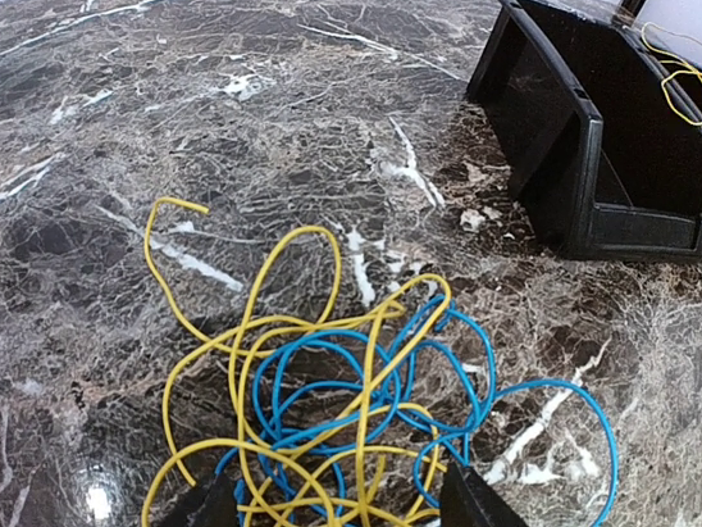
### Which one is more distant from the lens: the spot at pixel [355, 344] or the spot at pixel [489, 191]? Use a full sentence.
For the spot at pixel [355, 344] versus the spot at pixel [489, 191], the deeper object is the spot at pixel [489, 191].

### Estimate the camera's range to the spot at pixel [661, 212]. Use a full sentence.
The camera is separated from the spot at pixel [661, 212] by 19.8 cm.

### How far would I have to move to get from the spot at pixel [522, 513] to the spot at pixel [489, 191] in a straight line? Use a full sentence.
distance from the spot at pixel [522, 513] to the spot at pixel [489, 191] is roughly 16.8 cm

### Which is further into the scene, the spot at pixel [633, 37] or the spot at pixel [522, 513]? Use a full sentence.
Out of the spot at pixel [633, 37] and the spot at pixel [522, 513], the one further from the camera is the spot at pixel [633, 37].

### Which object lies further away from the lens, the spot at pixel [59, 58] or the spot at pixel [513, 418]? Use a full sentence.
Comparing how far the spot at pixel [59, 58] and the spot at pixel [513, 418] are from the camera, the farther is the spot at pixel [59, 58].

